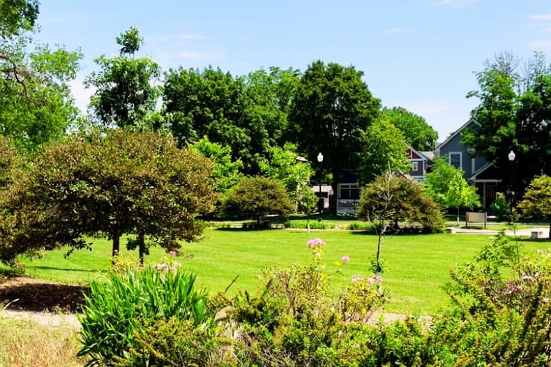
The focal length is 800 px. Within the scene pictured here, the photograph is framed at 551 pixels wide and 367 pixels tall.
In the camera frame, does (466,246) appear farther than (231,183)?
No

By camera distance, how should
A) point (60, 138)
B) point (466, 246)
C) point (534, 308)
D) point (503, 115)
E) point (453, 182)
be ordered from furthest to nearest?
point (503, 115), point (453, 182), point (466, 246), point (60, 138), point (534, 308)

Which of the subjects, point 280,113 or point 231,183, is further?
point 280,113

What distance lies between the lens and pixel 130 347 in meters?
5.82

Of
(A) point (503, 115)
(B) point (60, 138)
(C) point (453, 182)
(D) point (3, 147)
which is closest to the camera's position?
(D) point (3, 147)

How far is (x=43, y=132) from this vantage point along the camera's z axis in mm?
25526

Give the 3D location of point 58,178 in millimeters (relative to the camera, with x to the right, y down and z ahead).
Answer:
(-3967, -77, 14471)

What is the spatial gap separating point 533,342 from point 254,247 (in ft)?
84.2

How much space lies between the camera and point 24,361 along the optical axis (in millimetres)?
6905

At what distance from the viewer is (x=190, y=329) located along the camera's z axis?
226 inches

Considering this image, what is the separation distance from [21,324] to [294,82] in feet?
223

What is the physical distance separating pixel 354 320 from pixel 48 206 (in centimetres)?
1008

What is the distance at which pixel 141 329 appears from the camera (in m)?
5.75

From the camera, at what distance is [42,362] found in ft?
22.9

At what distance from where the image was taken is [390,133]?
204 feet

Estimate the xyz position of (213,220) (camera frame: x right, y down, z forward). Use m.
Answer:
(-3.71, 2.21, 47.74)

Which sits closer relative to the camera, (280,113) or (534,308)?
(534,308)

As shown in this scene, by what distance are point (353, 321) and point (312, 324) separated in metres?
0.62

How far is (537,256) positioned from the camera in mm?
9397

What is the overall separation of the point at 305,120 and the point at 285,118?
312cm

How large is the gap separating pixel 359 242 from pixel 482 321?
30510 mm

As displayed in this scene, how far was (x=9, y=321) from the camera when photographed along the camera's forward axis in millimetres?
9411

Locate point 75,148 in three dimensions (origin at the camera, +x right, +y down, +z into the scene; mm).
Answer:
(-3712, -633, 14753)
